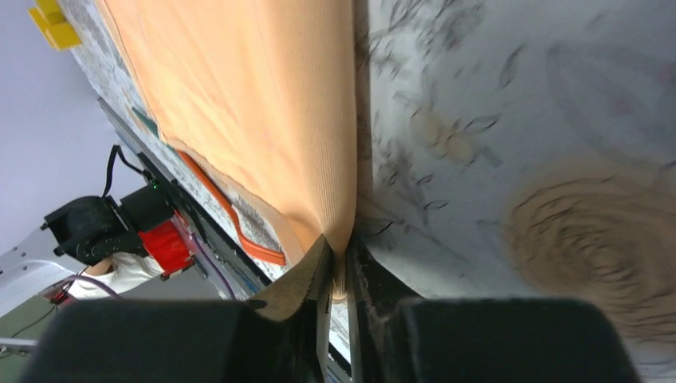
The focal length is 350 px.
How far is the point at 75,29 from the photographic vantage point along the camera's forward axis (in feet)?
1.344

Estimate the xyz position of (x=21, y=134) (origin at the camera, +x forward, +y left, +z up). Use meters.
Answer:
(0.615, 0.576, 0.110)

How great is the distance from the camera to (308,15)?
86mm

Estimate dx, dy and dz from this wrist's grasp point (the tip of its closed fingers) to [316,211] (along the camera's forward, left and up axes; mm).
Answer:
(-17, 9, 12)

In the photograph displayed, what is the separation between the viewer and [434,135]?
0.280 ft

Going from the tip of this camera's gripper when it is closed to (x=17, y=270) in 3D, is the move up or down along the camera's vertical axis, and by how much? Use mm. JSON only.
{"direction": "down", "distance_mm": 73}

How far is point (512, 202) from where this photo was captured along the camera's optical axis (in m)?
0.079

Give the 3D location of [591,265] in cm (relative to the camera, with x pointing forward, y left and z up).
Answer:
(7.3, -5.4, -1.5)

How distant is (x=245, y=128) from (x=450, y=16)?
0.121 meters

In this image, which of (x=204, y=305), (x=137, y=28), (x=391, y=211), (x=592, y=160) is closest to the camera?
(x=204, y=305)

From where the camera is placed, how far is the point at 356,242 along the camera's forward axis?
12.5 cm

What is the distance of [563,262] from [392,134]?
0.171 feet

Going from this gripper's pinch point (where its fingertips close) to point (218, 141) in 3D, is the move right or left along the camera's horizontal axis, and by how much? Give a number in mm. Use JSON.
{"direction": "left", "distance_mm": 74}

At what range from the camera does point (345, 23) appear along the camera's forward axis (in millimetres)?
85

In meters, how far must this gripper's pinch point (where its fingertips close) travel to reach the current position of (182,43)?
0.125

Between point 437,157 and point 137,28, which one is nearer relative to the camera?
point 437,157

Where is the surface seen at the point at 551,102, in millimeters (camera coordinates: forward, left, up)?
(61, -38, 17)

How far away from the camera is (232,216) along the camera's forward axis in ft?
0.897

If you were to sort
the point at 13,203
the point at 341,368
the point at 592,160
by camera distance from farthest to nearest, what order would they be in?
1. the point at 13,203
2. the point at 341,368
3. the point at 592,160

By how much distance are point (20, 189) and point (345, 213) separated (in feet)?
2.678

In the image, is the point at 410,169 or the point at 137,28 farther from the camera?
the point at 137,28

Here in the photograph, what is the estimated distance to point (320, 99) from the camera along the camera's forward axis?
0.333ft

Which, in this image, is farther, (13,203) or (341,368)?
(13,203)

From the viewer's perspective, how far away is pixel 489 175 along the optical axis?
80 millimetres

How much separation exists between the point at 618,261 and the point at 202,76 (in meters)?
0.180

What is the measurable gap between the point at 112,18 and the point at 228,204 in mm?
154

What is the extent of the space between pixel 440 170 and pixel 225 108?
0.124 m
